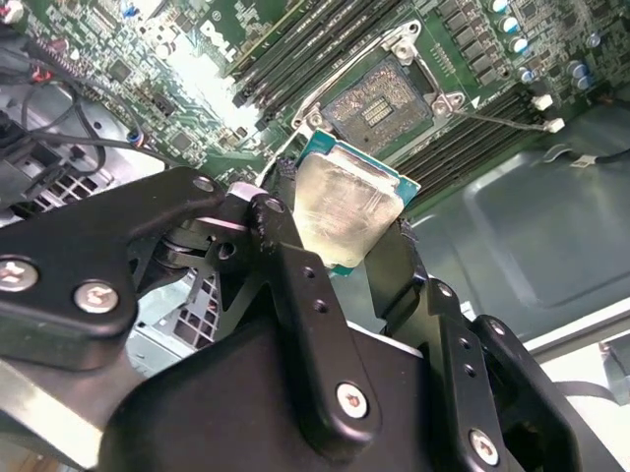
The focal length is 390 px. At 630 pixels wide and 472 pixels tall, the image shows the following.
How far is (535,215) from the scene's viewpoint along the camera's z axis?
0.242 metres

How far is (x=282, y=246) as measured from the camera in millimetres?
92

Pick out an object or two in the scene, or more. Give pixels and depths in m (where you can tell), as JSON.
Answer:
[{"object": "thin lever wire", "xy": [490, 119]}, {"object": "cpu", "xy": [349, 212], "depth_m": 0.146}]

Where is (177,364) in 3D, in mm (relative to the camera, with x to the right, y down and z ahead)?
(-22, 21, 64)

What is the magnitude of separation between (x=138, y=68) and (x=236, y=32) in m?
0.070

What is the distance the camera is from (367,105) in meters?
0.262

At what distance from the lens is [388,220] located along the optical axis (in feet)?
0.486

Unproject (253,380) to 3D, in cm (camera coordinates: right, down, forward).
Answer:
(-1.0, 2.4, 6.5)

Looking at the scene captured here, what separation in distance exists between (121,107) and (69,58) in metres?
0.041

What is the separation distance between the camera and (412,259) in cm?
13.2

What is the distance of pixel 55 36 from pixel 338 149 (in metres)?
0.224

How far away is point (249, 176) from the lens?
29.8cm

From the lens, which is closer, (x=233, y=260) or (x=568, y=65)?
(x=233, y=260)

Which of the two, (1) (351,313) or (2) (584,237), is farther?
(1) (351,313)

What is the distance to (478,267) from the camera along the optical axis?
0.795ft

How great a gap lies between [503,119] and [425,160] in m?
0.058

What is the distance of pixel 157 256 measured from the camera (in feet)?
0.320

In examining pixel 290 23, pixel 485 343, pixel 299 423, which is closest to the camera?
pixel 299 423
